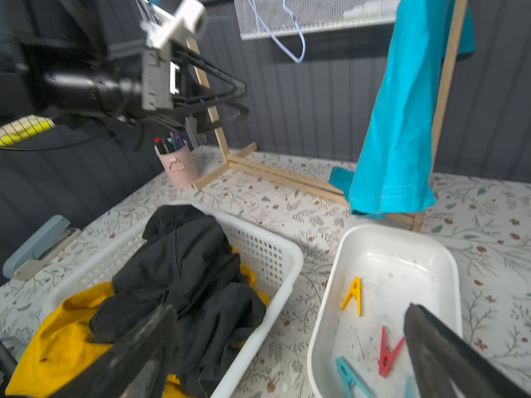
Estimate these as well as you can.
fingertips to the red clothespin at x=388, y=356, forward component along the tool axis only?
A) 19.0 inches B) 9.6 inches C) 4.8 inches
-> C
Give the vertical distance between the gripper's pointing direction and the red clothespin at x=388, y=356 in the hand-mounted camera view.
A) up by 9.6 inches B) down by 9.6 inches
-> B
